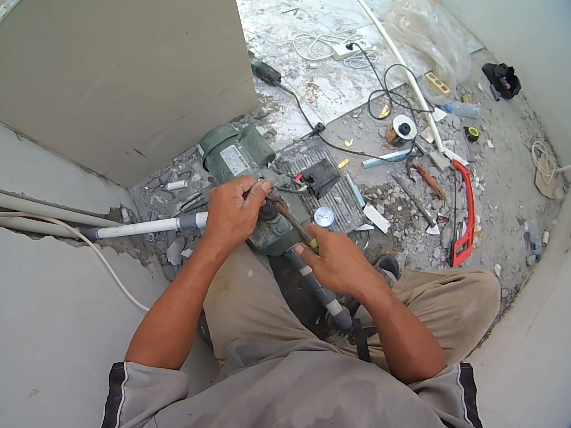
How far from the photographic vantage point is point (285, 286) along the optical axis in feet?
2.64

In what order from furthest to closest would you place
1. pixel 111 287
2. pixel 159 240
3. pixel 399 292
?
pixel 159 240, pixel 399 292, pixel 111 287

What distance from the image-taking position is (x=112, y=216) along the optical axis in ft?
2.12

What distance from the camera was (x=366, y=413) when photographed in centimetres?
19.0

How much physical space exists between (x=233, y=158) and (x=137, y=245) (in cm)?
47.5

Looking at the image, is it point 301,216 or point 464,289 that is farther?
point 301,216

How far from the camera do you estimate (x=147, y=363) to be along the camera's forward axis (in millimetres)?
264

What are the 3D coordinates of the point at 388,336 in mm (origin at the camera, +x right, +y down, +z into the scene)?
(155, 178, 309)

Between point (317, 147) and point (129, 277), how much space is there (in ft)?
2.23

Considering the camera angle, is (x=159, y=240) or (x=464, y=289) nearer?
(x=464, y=289)

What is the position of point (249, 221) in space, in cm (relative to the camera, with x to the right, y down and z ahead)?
(-5.0, 1.0, 34.2)

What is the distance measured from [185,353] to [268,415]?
6.58 inches

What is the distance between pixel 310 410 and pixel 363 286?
17.8cm

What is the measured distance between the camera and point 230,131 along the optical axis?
1.966 feet

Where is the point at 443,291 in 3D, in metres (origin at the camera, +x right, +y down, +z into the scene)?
(0.317, 0.151, 0.399)

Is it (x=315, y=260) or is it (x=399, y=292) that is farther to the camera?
(x=399, y=292)

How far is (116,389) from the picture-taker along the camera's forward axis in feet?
0.66

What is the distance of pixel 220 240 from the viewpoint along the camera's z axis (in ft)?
1.07

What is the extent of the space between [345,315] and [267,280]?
8.55 inches

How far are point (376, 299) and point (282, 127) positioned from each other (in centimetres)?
71.1

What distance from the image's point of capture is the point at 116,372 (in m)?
0.23

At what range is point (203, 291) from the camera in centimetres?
32.5

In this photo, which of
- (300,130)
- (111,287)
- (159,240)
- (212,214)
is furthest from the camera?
(300,130)
